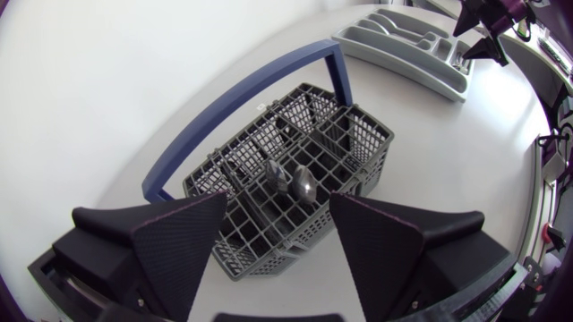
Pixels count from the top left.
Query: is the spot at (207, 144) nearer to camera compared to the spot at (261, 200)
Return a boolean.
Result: false
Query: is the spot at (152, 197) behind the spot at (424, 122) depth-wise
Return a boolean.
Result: false
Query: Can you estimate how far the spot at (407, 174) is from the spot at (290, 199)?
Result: 20 centimeters
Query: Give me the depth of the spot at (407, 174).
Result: 27 centimeters
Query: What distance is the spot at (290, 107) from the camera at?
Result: 25 centimeters
